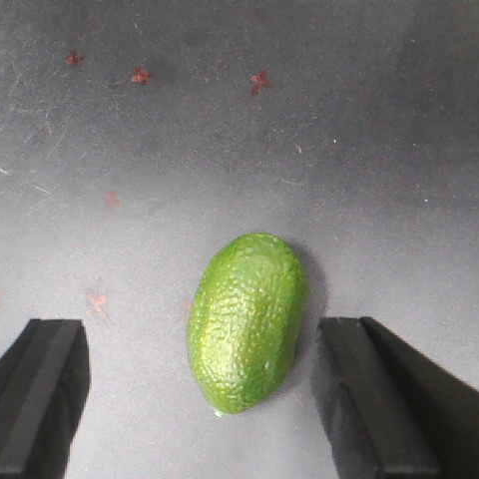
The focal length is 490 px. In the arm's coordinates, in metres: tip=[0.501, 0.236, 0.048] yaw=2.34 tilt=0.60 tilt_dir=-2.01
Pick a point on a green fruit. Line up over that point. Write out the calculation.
Green fruit: pixel (247, 309)
Spot straight below the gripper: (244, 332)
Gap right in the picture ≈ 0.001 m
Gap up in the picture ≈ 0.010 m
Picture right, in the arm's axes = (cos(yaw), sin(yaw)) = (cos(2.34), sin(2.34)) = (-0.696, 0.718)
Picture up, in the arm's axes = (-sin(yaw), cos(yaw)) = (-0.718, -0.696)
Move = gap right * picture right + gap up * picture up = 0.001 * (-0.696, 0.718) + 0.010 * (-0.718, -0.696) = (-0.008, -0.006) m
New position = tip + move = (0.501, 0.236) + (-0.008, -0.006) = (0.493, 0.230) m
Distance to move = sqrt((-0.008)^2 + (-0.006)^2) = 0.010 m
Already lined up (within 0.02 m)? 0.010 < 0.02, so yes
